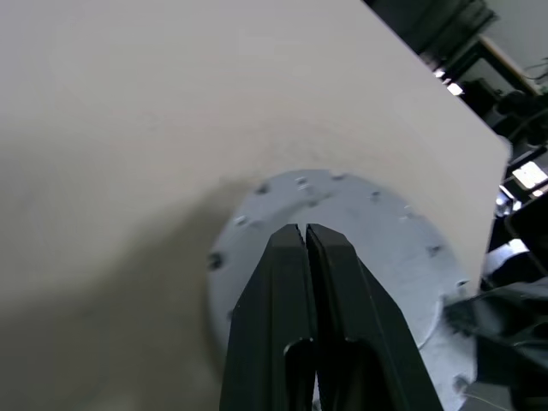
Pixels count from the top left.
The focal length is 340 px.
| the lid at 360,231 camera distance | 12 centimeters. |
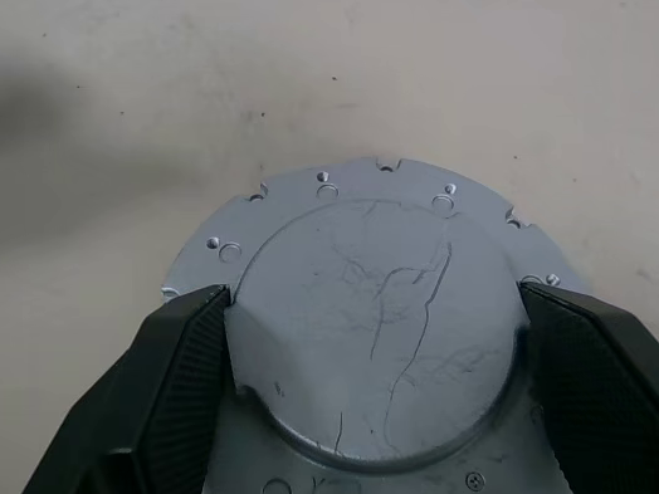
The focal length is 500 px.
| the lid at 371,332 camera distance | 9 centimeters. |
